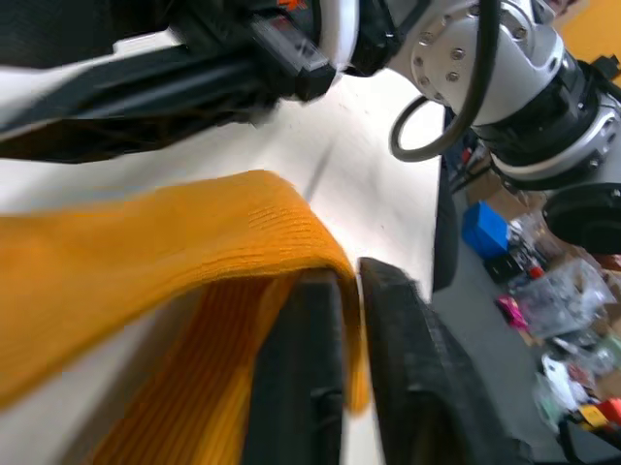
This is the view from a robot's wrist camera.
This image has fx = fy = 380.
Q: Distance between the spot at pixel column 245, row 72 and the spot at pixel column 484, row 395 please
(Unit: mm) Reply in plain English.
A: Close to 105 mm.
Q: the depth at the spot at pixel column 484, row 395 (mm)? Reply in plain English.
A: Approximately 58 mm.
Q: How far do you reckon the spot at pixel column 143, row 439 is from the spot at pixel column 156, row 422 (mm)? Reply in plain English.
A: It comes to 6 mm.
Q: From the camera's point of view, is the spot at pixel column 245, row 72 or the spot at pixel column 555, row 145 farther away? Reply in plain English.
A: The spot at pixel column 555, row 145 lies farther out.
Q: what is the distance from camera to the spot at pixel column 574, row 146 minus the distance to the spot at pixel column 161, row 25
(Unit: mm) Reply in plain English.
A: By about 74 mm.
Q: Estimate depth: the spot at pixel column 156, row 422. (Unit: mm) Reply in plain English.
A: Its depth is about 119 mm.
